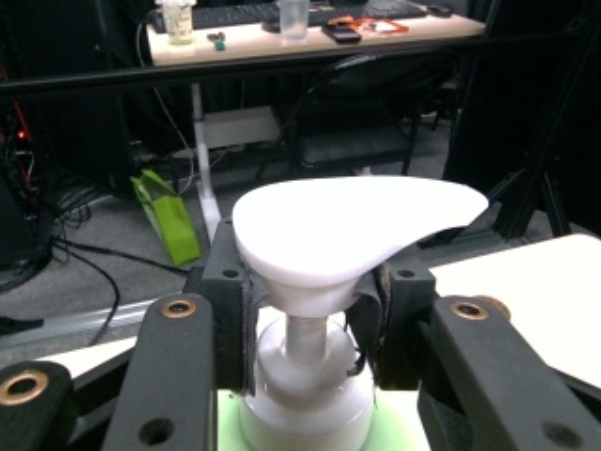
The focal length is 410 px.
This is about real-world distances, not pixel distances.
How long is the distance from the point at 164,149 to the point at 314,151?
40.64 inches

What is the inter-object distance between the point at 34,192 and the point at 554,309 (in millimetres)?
1669

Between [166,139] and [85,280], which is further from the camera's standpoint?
[166,139]

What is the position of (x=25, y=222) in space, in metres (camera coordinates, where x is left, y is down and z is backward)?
(0.923, -0.009, -1.288)

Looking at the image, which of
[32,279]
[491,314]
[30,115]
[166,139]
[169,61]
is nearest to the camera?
[491,314]

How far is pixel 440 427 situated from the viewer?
7.1 cm

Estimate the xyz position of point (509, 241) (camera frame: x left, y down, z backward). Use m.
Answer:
(-0.805, 0.062, -1.643)

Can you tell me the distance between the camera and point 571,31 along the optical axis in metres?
1.191

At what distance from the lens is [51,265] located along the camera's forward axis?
1.402 meters

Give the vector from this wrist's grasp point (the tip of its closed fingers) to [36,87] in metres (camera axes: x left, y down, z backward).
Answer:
(0.543, -0.292, -0.678)

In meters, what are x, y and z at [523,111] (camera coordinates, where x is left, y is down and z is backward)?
(-0.749, -0.385, -1.441)

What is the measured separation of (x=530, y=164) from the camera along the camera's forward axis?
144.0cm

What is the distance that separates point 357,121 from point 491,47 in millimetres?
456

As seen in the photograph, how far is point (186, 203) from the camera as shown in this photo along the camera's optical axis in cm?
172.7

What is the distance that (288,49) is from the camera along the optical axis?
1075 millimetres

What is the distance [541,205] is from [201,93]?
1.314 m

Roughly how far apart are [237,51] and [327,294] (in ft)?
3.563

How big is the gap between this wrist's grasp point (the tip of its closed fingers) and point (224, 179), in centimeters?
183.1

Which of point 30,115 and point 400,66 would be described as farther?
point 30,115

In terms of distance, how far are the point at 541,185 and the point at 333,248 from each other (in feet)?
5.286

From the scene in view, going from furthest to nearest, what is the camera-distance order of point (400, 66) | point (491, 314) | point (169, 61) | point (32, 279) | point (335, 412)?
point (32, 279)
point (400, 66)
point (169, 61)
point (335, 412)
point (491, 314)

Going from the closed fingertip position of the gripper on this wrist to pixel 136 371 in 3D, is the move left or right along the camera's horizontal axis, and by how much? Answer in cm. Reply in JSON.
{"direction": "left", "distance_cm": 2.3}

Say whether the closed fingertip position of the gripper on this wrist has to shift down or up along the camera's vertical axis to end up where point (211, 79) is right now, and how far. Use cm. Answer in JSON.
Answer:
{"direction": "up", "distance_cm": 34.2}

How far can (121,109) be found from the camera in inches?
51.87

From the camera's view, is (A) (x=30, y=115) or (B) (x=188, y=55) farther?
(A) (x=30, y=115)

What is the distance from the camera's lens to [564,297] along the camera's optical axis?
0.540 m

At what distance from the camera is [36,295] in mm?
1289
